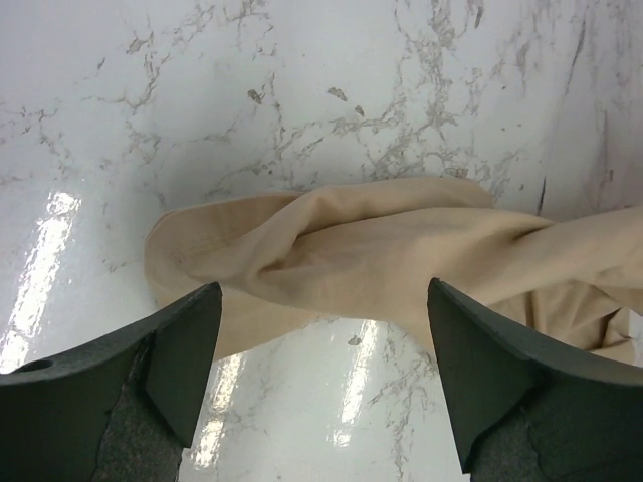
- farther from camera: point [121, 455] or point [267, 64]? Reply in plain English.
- Point [267, 64], I'd say.
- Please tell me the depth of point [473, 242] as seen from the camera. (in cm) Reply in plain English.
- The camera is 28.0cm from point [473, 242].
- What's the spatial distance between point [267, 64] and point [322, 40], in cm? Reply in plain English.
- 4.6cm
